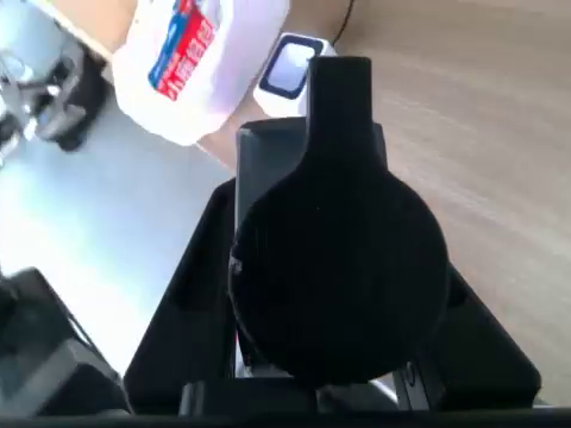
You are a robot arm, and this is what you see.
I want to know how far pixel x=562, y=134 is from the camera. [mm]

Pixel x=562, y=134 has a depth from the camera of 414 millimeters.

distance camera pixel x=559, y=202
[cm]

Relative to the camera, pixel x=559, y=202 sits at a depth of 39.4 centimeters.

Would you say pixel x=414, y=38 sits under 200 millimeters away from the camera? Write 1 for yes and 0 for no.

0

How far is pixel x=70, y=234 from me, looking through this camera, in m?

The z-distance from the camera to pixel x=70, y=234 is 2.192 meters.

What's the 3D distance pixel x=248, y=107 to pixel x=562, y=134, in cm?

A straight line from pixel x=248, y=107 to pixel x=562, y=134 would be 43.9 centimeters long.

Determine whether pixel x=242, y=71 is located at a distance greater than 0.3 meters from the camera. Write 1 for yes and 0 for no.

1

